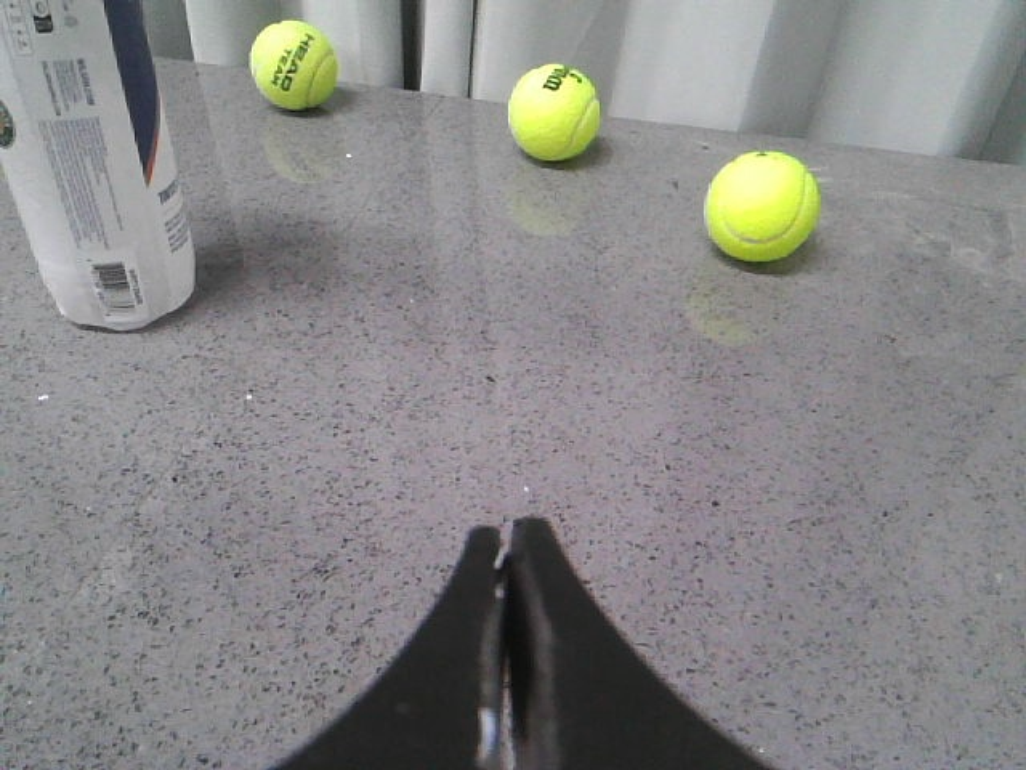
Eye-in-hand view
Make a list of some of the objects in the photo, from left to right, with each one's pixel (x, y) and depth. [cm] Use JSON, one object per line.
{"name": "white cylindrical can", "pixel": [87, 156], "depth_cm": 35.0}
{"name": "yellow tennis ball", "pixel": [292, 63], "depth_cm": 60.6}
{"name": "yellow tennis ball", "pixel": [553, 109], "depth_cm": 56.2}
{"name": "yellow tennis ball", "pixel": [762, 206], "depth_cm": 46.7}

